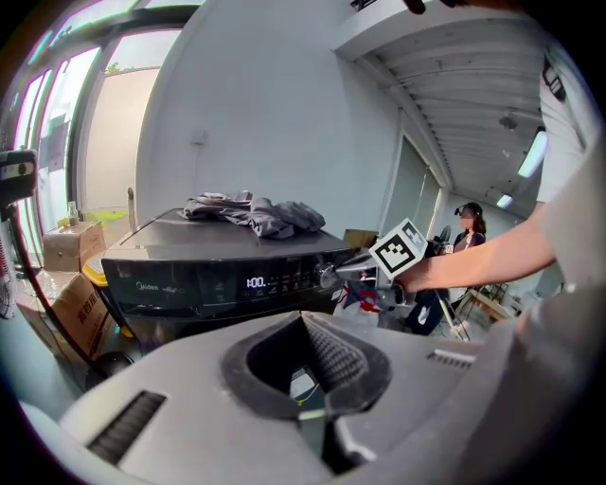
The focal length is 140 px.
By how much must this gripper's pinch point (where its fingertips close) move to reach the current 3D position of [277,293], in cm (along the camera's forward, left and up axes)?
(19.0, 6.1, -5.9)

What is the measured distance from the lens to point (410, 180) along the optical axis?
2.009 m

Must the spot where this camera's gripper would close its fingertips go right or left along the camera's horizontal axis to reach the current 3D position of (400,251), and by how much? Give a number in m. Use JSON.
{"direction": "right", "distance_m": 0.150}

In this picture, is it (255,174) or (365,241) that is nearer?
(255,174)

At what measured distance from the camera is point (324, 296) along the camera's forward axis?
37.5 cm

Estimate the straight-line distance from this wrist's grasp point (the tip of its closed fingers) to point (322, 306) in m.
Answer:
0.307

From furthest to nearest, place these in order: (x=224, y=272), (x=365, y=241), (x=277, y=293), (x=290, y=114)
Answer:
(x=365, y=241) > (x=290, y=114) > (x=277, y=293) > (x=224, y=272)

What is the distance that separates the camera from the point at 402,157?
171.1 centimetres

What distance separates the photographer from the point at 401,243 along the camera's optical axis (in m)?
0.203

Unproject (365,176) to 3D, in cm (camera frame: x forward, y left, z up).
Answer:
(128.6, -62.4, 64.9)

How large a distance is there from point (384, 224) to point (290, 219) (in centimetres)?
202.7

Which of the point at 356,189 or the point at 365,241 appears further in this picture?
the point at 365,241

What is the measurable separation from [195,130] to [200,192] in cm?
37.0

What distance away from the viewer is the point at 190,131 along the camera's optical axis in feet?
1.820

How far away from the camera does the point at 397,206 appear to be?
2012 mm

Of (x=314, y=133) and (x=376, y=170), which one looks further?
(x=376, y=170)

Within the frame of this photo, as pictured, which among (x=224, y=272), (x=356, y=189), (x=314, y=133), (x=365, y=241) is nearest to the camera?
(x=224, y=272)

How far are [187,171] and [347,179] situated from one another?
1.212 metres

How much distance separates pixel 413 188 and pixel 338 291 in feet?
9.331

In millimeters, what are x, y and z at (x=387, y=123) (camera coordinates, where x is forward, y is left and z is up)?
(1198, -966, 1340)

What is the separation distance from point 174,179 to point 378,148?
1.769m

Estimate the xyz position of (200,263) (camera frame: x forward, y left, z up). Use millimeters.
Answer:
(206, 169, -37)

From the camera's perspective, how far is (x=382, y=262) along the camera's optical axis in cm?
22.6

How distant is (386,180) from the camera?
149.5cm

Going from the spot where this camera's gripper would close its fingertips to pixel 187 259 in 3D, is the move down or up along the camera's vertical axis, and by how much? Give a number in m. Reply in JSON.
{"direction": "up", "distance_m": 0.025}

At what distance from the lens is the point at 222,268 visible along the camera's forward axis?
0.226 metres

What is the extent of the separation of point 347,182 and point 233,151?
94.6cm
